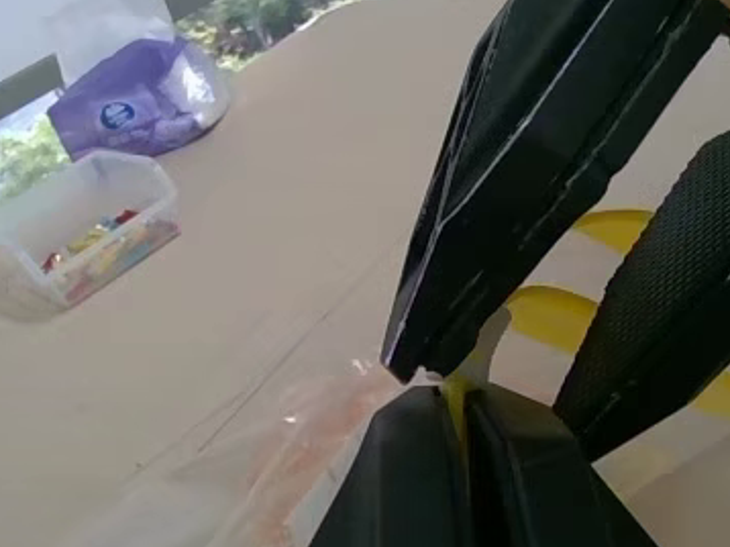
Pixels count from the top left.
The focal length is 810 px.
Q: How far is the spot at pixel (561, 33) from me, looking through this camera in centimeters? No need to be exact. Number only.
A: 8
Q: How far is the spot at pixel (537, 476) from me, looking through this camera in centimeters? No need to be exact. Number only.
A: 7
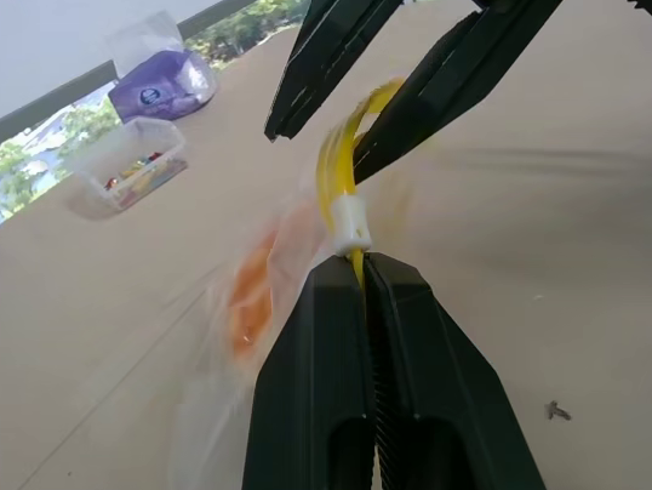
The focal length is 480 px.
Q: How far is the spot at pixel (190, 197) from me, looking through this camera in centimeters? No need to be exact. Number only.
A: 40
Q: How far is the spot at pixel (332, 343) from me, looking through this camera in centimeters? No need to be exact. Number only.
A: 7
